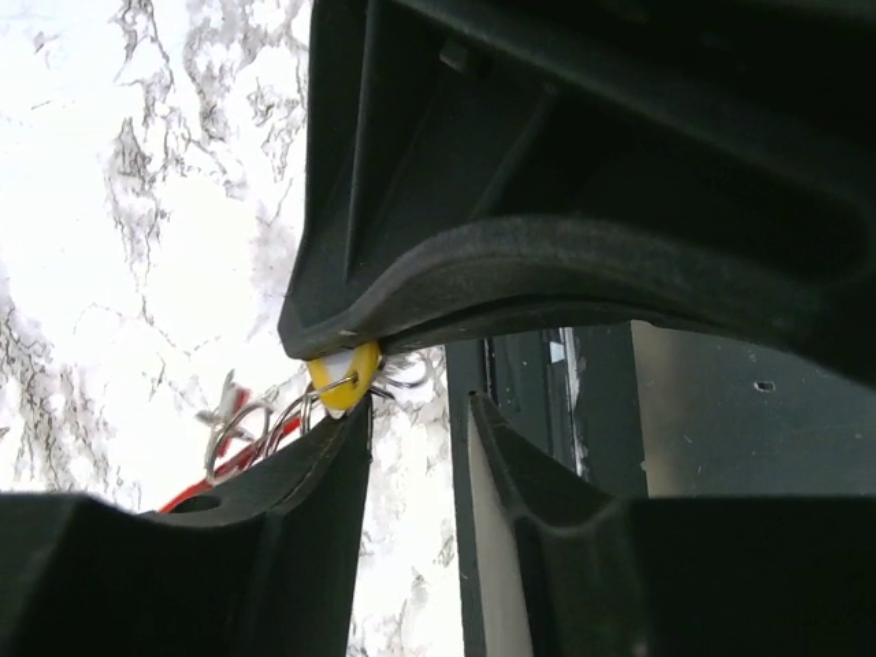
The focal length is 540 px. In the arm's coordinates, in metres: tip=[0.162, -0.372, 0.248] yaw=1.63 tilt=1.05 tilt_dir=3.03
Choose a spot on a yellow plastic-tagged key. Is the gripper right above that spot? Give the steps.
Yellow plastic-tagged key: pixel (360, 362)
Spot straight below the gripper: (340, 411)
Offset right in the picture: about -0.021 m, ignoring height (the point only appears right of the landing spot because of the viewpoint)
Offset up in the picture: about 0.007 m
Picture right, in the arm's axes = (cos(yaw), sin(yaw)) = (cos(1.63), sin(1.63)) = (-0.059, 0.998)
Picture up, in the arm's axes = (-sin(yaw), cos(yaw)) = (-0.998, -0.059)
Move = offset right * picture right + offset up * picture up = -0.021 * (-0.059, 0.998) + 0.007 * (-0.998, -0.059) = (-0.006, -0.021) m
Goal = tip + move = (0.162, -0.372) + (-0.006, -0.021) = (0.156, -0.393) m
Distance to move = sqrt((-0.006)^2 + (-0.021)^2) = 0.022 m
Lined up (within 0.02 m)? 0.022 >= 0.02, so no
